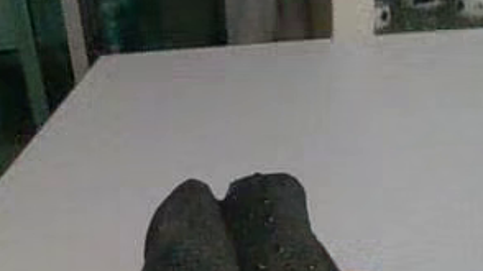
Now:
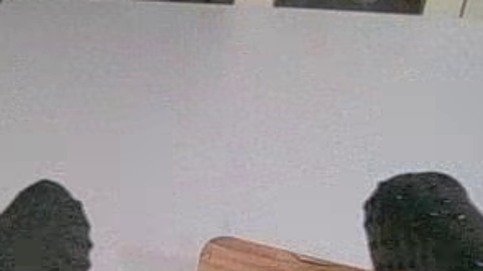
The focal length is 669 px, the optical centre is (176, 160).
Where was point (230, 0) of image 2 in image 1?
[329, 35]
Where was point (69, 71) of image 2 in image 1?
[155, 120]
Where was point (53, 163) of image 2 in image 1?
[132, 208]
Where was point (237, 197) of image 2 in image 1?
hidden
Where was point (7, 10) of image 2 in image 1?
[102, 70]
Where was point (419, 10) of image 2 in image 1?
out of view
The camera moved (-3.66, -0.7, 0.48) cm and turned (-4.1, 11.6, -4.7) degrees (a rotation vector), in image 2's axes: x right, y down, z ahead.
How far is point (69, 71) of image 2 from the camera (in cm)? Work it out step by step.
In image 1: (155, 120)
Lens distortion: small
Corrected for the turn = (155, 120) rotated by (4.1, -11.6, 4.7) degrees = (22, 62)
Disparity in x = 22 - 69 = -47 px
Pixels from centre = 22 - 176 = -154 px
Depth = (focal length * move right - pixels from centre * move ahead) / disparity = (669 * (-3.66) - (-154) * 0.48) / (-47) = (-2448.54 - (-73.92)) / (-47) = -2374.62 / (-47) = 50.5 cm
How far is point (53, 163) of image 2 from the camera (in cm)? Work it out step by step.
In image 1: (132, 208)
Lens distortion: small
Corrected for the turn = (132, 208) rotated by (4.1, -11.6, 4.7) degrees = (-9, 151)
Disparity in x = -9 - 53 = -62 px
Pixels from centre = -9 - 176 = -185 px
Depth = (focal length * move right - pixels from centre * move ahead) / disparity = (669 * (-3.66) - (-185) * 0.48) / (-62) = (-2448.54 - (-88.8)) / (-62) = -2359.74 / (-62) = 38.1 cm
